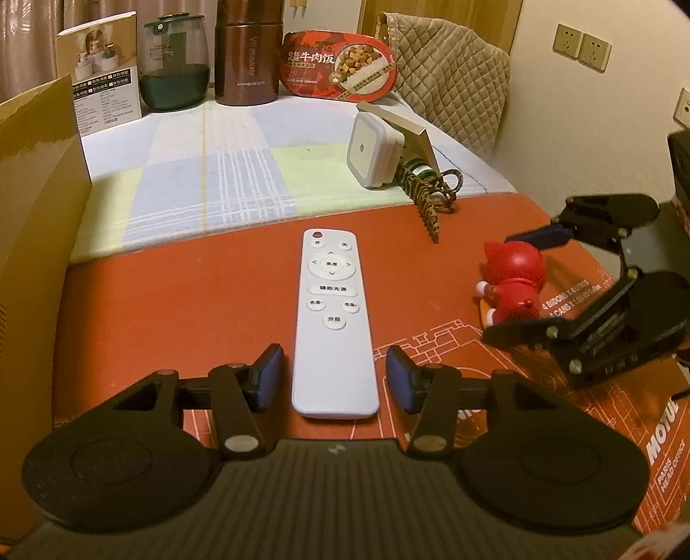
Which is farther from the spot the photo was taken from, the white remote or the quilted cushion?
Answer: the quilted cushion
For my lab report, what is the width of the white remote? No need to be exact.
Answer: 37 mm
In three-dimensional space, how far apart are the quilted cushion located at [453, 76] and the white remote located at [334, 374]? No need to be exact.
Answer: 754 mm
